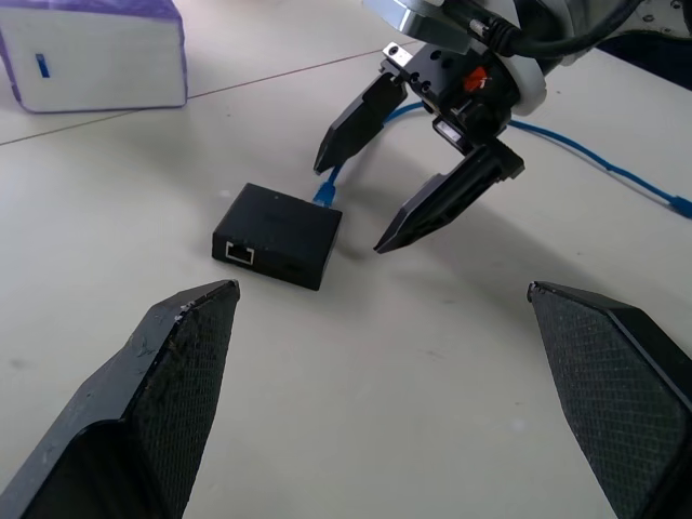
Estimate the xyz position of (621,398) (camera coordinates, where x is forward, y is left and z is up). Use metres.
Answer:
(0.069, -0.044, -0.022)

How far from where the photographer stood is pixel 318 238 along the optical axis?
21.2 cm

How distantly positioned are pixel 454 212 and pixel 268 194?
3.80 inches

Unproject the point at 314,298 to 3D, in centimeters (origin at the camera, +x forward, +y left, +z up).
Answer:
(20.4, 1.5, -1.8)

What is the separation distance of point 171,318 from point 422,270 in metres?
0.174

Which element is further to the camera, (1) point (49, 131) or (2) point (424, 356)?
(1) point (49, 131)

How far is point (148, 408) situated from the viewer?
0.061 meters

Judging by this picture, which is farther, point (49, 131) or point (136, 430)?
point (49, 131)

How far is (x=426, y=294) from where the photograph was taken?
0.720 feet

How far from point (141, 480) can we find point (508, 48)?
0.175 meters

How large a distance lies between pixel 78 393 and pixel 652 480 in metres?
0.084

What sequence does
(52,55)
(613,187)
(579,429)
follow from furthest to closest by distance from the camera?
(613,187) > (52,55) > (579,429)

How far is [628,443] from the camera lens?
66 millimetres

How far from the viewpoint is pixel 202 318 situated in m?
0.079

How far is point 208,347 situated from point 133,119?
0.825 feet

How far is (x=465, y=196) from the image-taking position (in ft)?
0.686

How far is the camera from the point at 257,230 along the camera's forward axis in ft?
0.677

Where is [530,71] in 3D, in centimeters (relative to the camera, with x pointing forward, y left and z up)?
(19.5, -8.4, 8.7)

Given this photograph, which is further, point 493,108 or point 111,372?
point 493,108

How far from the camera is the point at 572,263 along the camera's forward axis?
265 millimetres

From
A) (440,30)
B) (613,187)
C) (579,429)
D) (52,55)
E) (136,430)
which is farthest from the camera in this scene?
(613,187)

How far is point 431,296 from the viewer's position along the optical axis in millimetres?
219
